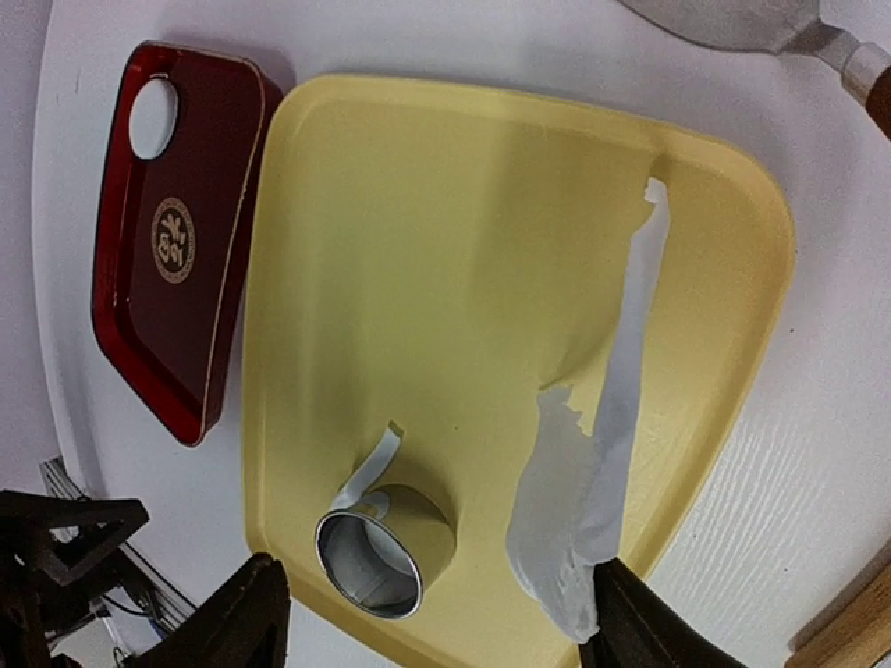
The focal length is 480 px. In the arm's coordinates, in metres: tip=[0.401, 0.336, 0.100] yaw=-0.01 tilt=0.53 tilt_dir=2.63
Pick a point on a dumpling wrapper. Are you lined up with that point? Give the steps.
Dumpling wrapper: pixel (155, 118)
Spot straight below the gripper: (557, 420)
Error right in the image ≈ -0.251 m
Error up in the image ≈ 0.153 m
Image right, in the arm's axes = (cos(yaw), sin(yaw)) = (cos(-0.01), sin(-0.01)) = (1.000, -0.010)
Image up, in the arm's axes = (-sin(yaw), cos(yaw)) = (0.010, 1.000)
Move = error right · image right + error up · image up = -0.251 · (1.000, -0.010) + 0.153 · (0.010, 1.000) = (-0.249, 0.156) m
New position = tip + move = (0.401, 0.336) + (-0.249, 0.156) = (0.152, 0.492) m
Distance to move = √((-0.249)² + 0.156²) = 0.294 m
Lined up (within 0.02 m)? 0.294 ≥ 0.02, so no
